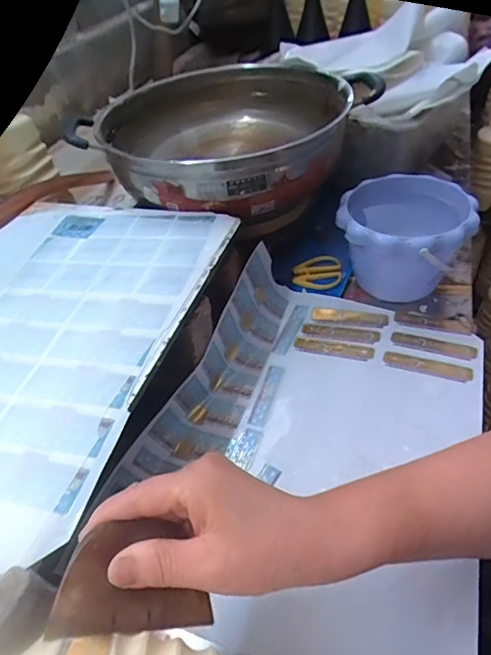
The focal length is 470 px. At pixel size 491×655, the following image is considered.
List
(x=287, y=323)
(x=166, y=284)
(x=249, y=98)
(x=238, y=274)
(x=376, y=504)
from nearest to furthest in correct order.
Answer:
(x=376, y=504)
(x=166, y=284)
(x=238, y=274)
(x=287, y=323)
(x=249, y=98)

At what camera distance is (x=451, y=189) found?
1.822 ft

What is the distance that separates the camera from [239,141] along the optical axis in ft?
2.203

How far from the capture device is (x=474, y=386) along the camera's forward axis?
49.5cm

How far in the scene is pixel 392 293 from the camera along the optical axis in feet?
2.022

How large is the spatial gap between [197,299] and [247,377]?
131 mm

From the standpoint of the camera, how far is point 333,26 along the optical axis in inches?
41.04

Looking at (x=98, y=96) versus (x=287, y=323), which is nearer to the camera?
(x=287, y=323)

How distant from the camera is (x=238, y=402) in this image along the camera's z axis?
0.518 m

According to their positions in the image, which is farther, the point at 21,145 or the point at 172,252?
the point at 21,145

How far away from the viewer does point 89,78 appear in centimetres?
111.7

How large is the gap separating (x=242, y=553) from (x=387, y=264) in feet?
1.302

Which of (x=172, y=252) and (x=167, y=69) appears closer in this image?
(x=172, y=252)

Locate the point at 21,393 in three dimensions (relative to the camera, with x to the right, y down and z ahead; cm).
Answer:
(-18.3, 5.4, 38.7)

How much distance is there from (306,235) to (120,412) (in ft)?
1.406

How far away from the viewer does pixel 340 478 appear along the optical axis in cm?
44.4

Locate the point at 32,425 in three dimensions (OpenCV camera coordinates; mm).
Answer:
(-164, 76, 364)

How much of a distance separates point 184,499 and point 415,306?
43.5 cm

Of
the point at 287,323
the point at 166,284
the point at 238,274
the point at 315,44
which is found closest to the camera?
the point at 166,284

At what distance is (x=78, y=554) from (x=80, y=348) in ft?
0.652

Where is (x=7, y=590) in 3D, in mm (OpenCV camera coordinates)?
(-127, 141, 253)

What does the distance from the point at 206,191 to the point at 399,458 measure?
1.127ft

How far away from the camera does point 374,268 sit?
57.7 cm
